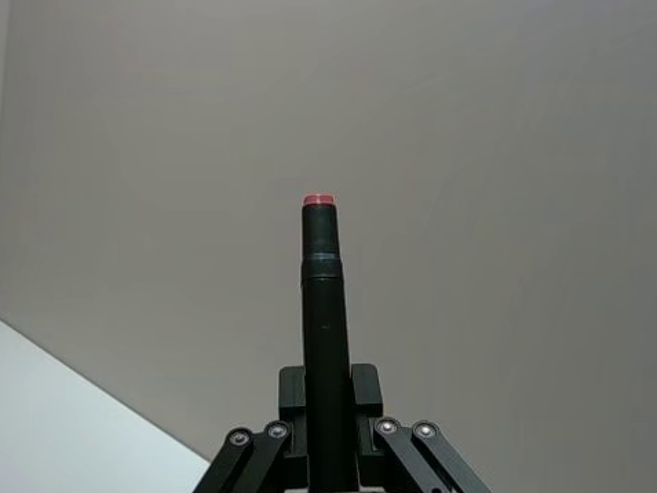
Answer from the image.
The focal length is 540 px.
The distance from the camera to the pen at column 321, row 303 comes out to 164 millimeters.
The distance from the camera to the spot at pixel column 378, row 121 comes out to 407 millimeters.
The distance from the camera to the spot at pixel column 148, row 349 comes out to 583 millimeters.
